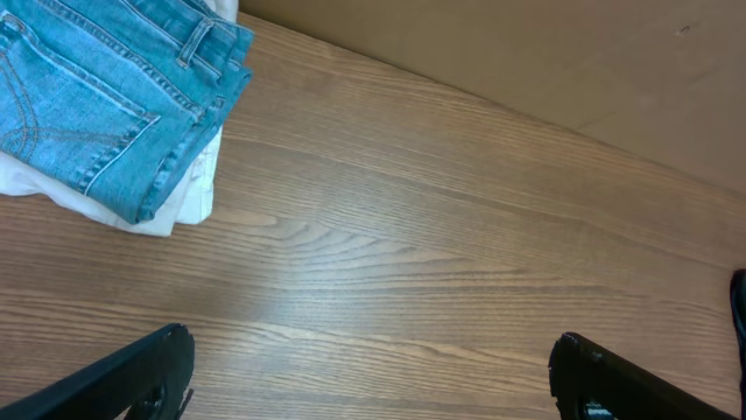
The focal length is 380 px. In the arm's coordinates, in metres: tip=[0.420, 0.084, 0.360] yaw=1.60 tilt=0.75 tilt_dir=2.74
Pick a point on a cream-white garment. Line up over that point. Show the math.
Cream-white garment: pixel (188, 208)
Spot straight below the gripper: (257, 302)
Offset right in the image ≈ -0.080 m
Offset up in the image ≈ 0.098 m
Image right, in the arm's axes = (cos(yaw), sin(yaw)) = (cos(1.60), sin(1.60)) = (-0.029, 1.000)
Image up, in the arm's axes = (-sin(yaw), cos(yaw)) = (-1.000, -0.029)
Move = offset right · image right + offset up · image up = -0.080 · (-0.029, 1.000) + 0.098 · (-1.000, -0.029) = (-0.096, -0.083) m
Target = tip + move = (0.420, 0.084) + (-0.096, -0.083) = (0.324, 0.001) m
Distance to move = √((-0.096)² + (-0.083)²) = 0.127 m
Lined up to begin with (within 0.02 m)? 0.127 ≥ 0.02, so no
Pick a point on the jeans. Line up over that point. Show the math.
Jeans: pixel (125, 76)
Spot straight below the gripper: (257, 302)
Offset right in the image ≈ -0.137 m
Offset up in the image ≈ 0.201 m
Image right, in the arm's axes = (cos(yaw), sin(yaw)) = (cos(1.60), sin(1.60)) = (-0.029, 1.000)
Image up, in the arm's axes = (-sin(yaw), cos(yaw)) = (-1.000, -0.029)
Move = offset right · image right + offset up · image up = -0.137 · (-0.029, 1.000) + 0.201 · (-1.000, -0.029) = (-0.197, -0.143) m
Target = tip + move = (0.420, 0.084) + (-0.197, -0.143) = (0.223, -0.059) m
Distance to move = √((-0.197)² + (-0.143)²) = 0.243 m
Lined up to begin with (within 0.02 m)? 0.243 ≥ 0.02, so no
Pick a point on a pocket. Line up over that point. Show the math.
Pocket: pixel (74, 124)
Spot straight below the gripper: (257, 302)
Offset right in the image ≈ -0.171 m
Offset up in the image ≈ 0.152 m
Image right, in the arm's axes = (cos(yaw), sin(yaw)) = (cos(1.60), sin(1.60)) = (-0.029, 1.000)
Image up, in the arm's axes = (-sin(yaw), cos(yaw)) = (-1.000, -0.029)
Move = offset right · image right + offset up · image up = -0.171 · (-0.029, 1.000) + 0.152 · (-1.000, -0.029) = (-0.147, -0.175) m
Target = tip + move = (0.420, 0.084) + (-0.147, -0.175) = (0.273, -0.091) m
Distance to move = √((-0.147)² + (-0.175)²) = 0.229 m
Lined up to begin with (within 0.02 m)? 0.229 ≥ 0.02, so no
